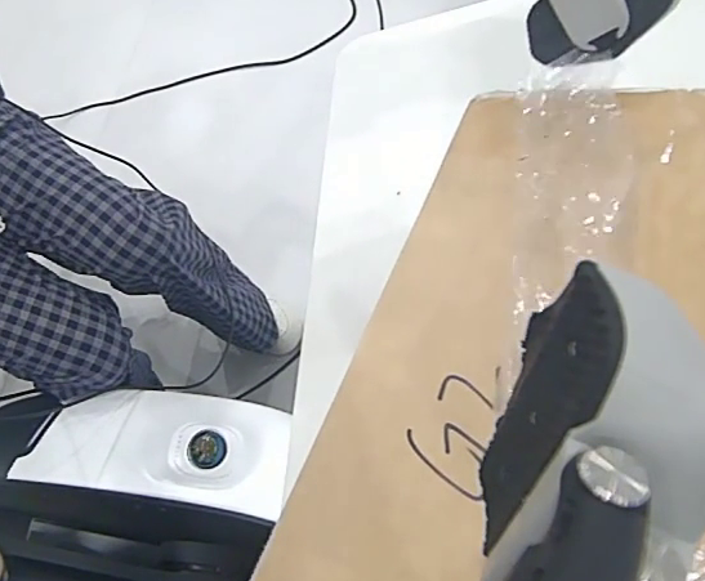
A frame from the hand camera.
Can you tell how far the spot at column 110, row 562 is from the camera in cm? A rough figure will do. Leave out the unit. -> 70
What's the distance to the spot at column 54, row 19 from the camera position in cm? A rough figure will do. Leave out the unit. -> 202
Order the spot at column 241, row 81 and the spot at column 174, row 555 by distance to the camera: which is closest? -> spot at column 174, row 555
